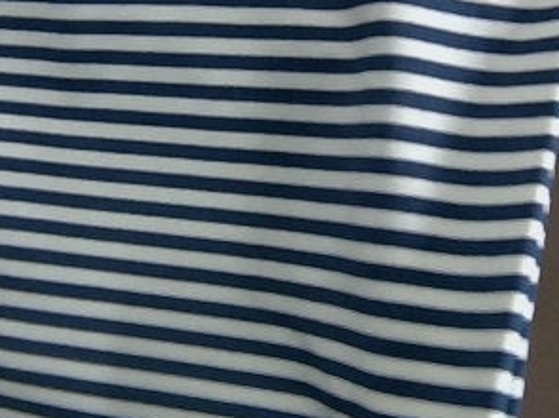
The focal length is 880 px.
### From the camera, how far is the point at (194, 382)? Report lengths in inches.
approximately 7.3 in

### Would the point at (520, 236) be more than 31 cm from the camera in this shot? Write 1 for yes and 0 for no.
0

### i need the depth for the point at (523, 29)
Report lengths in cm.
approximately 17.7 cm

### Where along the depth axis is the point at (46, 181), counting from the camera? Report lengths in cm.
approximately 20.9 cm

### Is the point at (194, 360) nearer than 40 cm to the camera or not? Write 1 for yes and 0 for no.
1

